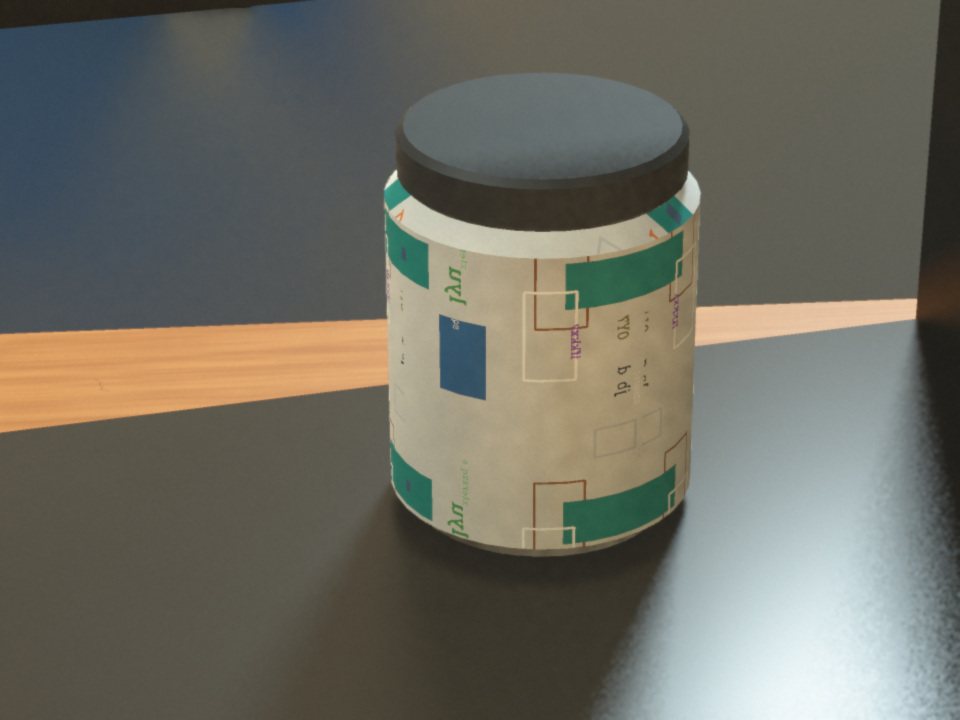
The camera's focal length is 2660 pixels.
(1) does the jar @ (541, 311) sit closer to the lens than the spot at (883, 352) does
Yes or no?
Solution: Yes.
(2) does the spot at (390, 153) sit closer to the lens than the spot at (429, 460) does
Yes or no?
Solution: No.
(3) Depth reading at the spot at (939, 536), in m? Number only.
Solution: 0.747
(4) Need depth of the spot at (508, 205) from the camera. [m] Number only.
Solution: 0.689
(5) What's the distance to the spot at (644, 307) from the camera position, in m? Number only.
Solution: 0.707
(6) What distance separates the spot at (847, 570) from the camera, in m? Number only.
Solution: 0.732
